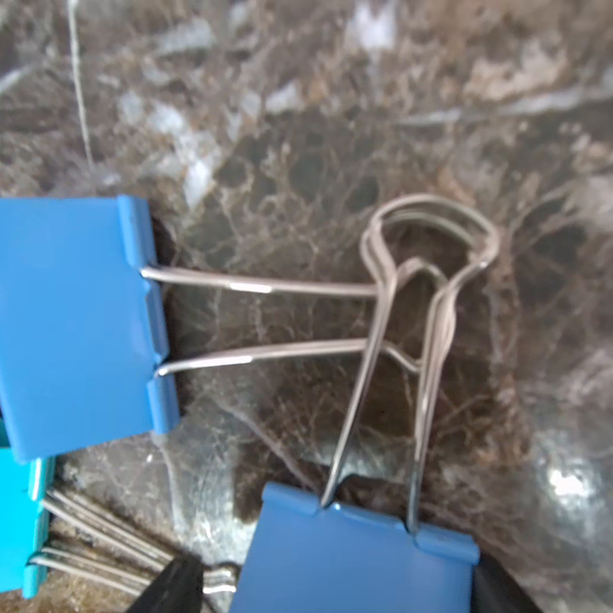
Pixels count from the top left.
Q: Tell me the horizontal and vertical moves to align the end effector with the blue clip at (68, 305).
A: left: 54 millimetres, up: 59 millimetres
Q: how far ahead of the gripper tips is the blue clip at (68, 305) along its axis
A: around 15 millimetres
